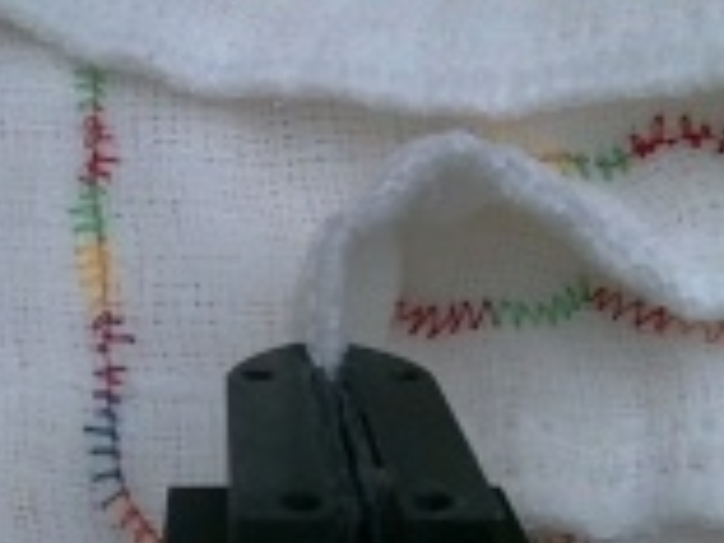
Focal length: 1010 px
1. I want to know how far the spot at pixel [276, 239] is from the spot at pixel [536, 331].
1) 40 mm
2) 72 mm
1
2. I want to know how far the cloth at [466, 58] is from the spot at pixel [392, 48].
11 mm.
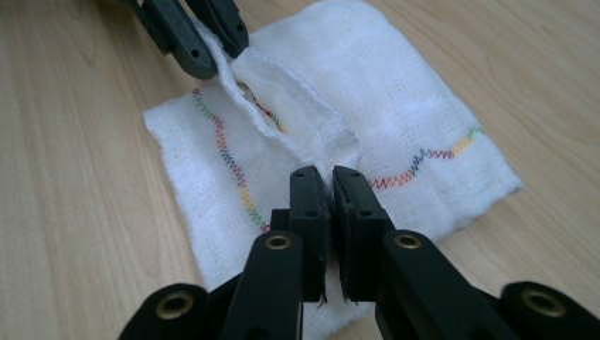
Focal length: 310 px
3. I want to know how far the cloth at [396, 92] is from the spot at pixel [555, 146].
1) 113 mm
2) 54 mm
1
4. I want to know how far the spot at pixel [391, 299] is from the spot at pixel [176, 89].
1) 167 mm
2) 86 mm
1
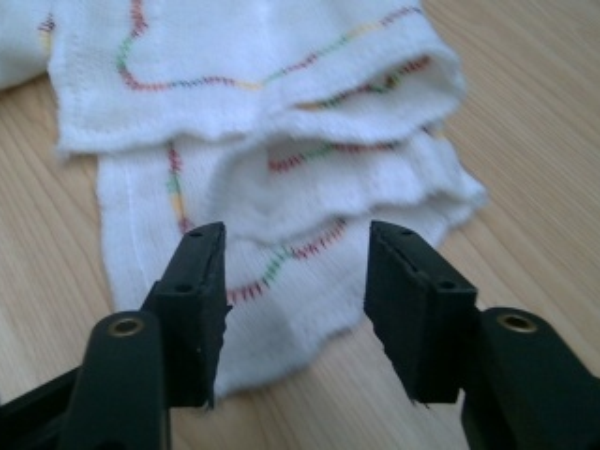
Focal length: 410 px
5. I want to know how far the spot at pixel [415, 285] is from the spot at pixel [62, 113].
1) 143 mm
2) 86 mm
1
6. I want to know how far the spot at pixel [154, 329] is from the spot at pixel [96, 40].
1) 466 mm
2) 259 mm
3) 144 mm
3
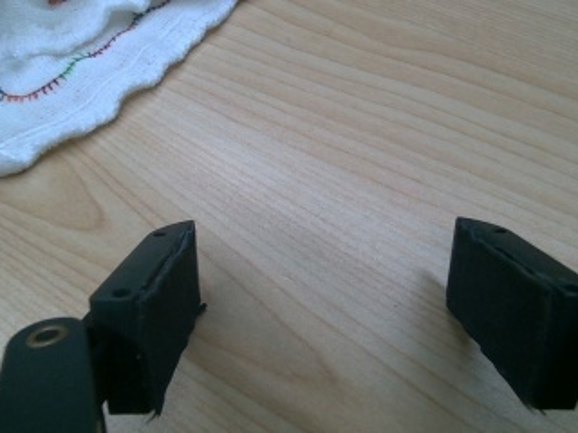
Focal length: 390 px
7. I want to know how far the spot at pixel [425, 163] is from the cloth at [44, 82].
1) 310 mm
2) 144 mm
2
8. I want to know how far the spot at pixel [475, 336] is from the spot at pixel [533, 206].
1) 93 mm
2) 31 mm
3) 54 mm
3
